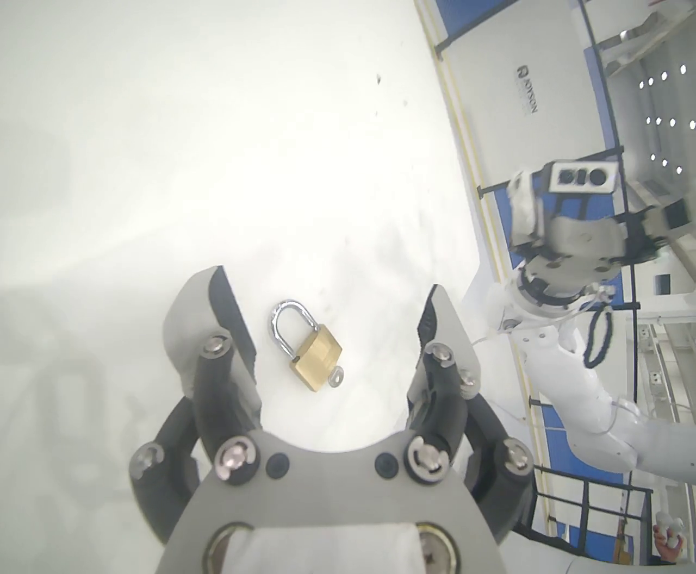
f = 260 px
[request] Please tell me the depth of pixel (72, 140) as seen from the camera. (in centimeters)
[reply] 12.1
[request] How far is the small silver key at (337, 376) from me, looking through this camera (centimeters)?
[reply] 24.3
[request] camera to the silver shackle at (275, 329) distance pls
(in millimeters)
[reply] 197
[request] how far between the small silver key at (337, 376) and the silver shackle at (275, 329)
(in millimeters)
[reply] 83
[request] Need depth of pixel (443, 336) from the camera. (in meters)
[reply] 0.099
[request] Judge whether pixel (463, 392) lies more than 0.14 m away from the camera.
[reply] No.
